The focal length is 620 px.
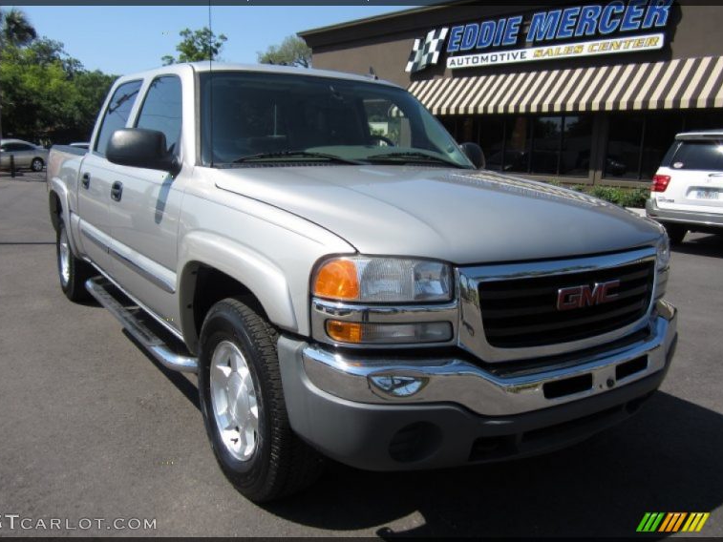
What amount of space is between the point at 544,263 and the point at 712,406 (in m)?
2.33

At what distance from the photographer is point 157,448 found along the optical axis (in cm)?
321

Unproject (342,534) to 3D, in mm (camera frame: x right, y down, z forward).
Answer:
(-79, 1087, 2564)

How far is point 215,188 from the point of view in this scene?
290 centimetres

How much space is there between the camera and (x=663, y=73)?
596 inches

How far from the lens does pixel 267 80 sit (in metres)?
3.59

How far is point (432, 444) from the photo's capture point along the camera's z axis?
220 cm

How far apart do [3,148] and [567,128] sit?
26.8 m

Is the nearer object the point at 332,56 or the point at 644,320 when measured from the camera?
the point at 644,320

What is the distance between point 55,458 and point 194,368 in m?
0.81

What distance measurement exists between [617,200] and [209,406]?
526 inches

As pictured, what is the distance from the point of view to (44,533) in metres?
2.52

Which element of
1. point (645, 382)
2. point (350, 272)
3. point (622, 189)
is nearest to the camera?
point (350, 272)

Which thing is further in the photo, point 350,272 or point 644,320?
point 644,320

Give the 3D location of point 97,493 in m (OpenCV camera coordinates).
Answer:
(-1.19, 1.01, 2.79)

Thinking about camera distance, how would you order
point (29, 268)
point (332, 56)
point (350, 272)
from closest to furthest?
point (350, 272), point (29, 268), point (332, 56)

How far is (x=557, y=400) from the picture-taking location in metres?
2.32

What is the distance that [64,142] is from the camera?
1684 inches

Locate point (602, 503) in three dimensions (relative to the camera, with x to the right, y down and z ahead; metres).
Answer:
(1.09, 1.05, 2.83)

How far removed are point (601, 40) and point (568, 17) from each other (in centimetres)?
119

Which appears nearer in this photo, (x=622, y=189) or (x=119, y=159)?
(x=119, y=159)

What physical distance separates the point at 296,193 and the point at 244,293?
59cm

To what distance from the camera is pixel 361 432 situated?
2106mm
